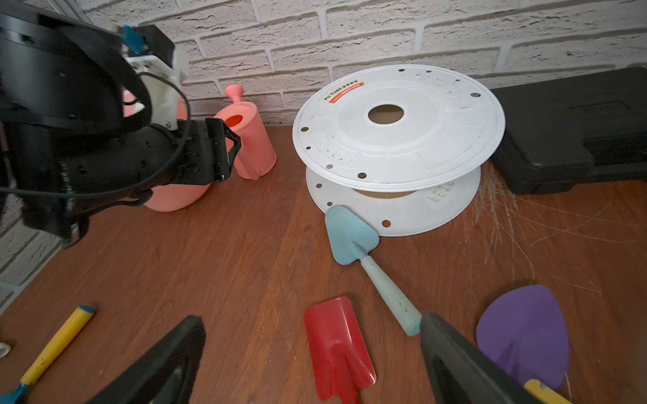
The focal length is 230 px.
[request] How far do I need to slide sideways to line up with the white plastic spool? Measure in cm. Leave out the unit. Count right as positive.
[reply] 14.2
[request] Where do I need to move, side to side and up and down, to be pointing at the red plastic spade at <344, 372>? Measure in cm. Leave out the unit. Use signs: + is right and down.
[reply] [3.4, 19.2]
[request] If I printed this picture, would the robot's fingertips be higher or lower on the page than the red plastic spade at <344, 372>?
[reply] higher
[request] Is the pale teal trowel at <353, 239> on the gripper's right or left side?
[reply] right
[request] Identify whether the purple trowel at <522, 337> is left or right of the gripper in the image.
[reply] right
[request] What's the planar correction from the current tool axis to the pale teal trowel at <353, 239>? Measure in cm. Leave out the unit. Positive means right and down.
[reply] [5.9, 11.6]
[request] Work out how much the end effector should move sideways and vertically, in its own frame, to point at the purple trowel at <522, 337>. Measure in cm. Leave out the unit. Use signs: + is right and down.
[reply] [22.0, 14.1]
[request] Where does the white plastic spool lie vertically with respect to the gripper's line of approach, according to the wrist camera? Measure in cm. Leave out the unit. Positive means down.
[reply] -0.6
